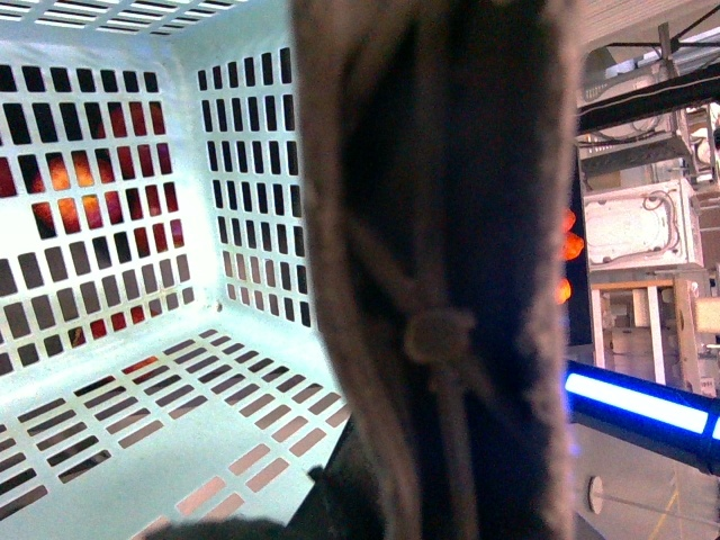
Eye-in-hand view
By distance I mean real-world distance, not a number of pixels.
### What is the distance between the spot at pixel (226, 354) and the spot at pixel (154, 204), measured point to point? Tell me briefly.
Straight line: 11.8 centimetres.

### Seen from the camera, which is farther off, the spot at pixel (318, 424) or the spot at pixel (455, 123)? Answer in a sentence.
I'd go with the spot at pixel (318, 424).

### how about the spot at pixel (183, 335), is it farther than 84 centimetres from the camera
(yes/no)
No.

